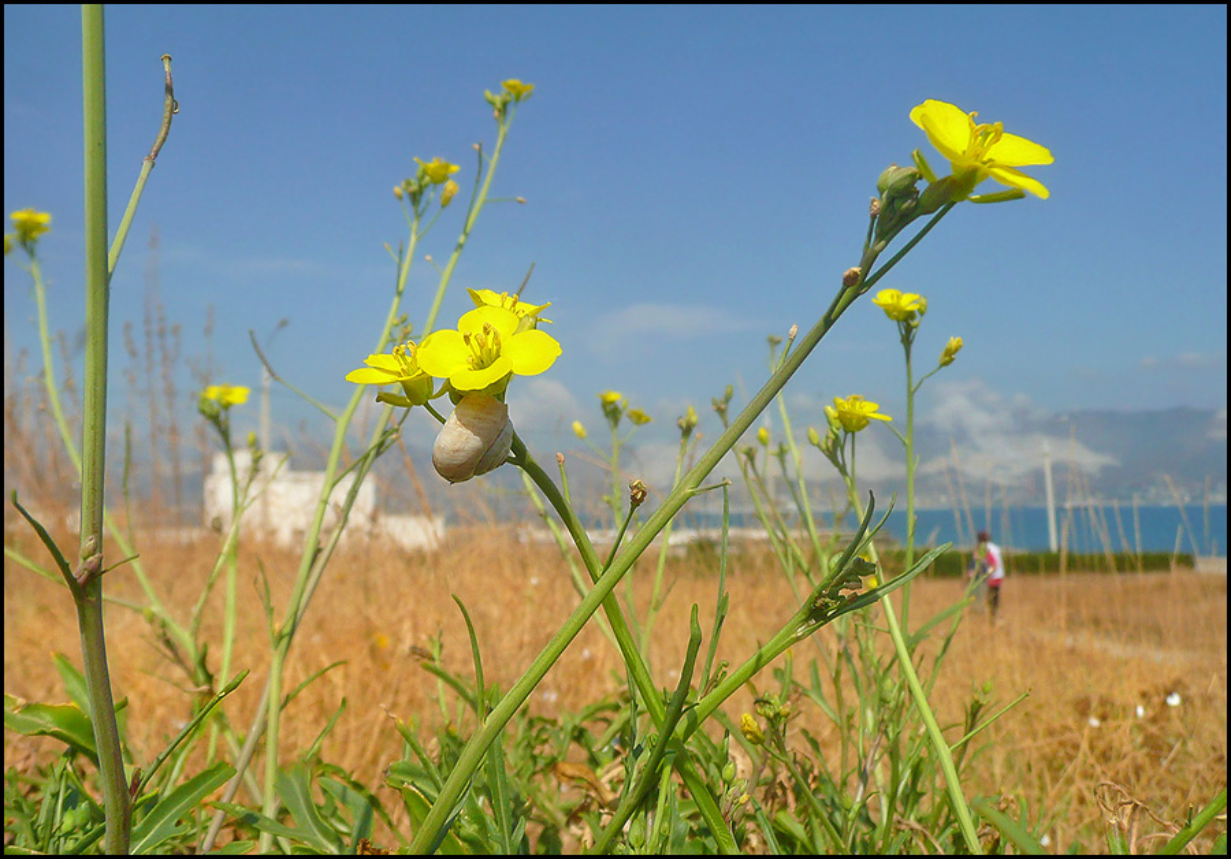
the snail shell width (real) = 1.5 centimetres
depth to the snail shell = 17.2 centimetres
